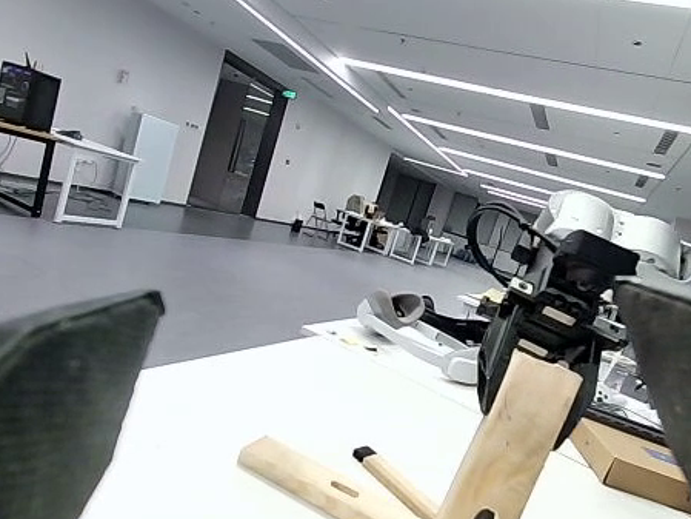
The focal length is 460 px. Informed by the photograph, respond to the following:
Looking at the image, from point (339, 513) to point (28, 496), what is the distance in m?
0.429

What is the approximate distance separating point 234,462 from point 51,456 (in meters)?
0.464

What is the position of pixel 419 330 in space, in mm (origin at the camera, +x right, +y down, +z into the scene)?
(179, 171, 1105)

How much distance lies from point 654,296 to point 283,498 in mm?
444

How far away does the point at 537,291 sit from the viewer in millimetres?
295

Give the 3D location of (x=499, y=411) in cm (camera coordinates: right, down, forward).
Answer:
(8.5, 8.4, 25.0)

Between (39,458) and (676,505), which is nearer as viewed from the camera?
(39,458)

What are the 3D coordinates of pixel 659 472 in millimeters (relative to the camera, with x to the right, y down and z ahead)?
(483, 328, 685)

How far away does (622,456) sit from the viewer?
0.712m

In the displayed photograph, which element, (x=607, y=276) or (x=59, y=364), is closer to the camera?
(x=59, y=364)

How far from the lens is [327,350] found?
0.916 metres

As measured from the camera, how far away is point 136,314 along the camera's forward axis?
85 mm

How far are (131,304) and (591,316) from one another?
0.920ft

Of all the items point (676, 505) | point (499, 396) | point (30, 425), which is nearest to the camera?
point (30, 425)

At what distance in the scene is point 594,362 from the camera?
0.929ft

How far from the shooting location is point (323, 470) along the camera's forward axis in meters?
0.468

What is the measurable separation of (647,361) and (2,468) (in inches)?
3.83

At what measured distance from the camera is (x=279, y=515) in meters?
0.422

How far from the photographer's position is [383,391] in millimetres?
793

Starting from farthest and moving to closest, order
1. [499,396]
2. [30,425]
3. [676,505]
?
[676,505] > [499,396] > [30,425]

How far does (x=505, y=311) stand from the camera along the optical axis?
31.6 cm

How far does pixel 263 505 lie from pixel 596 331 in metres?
0.329
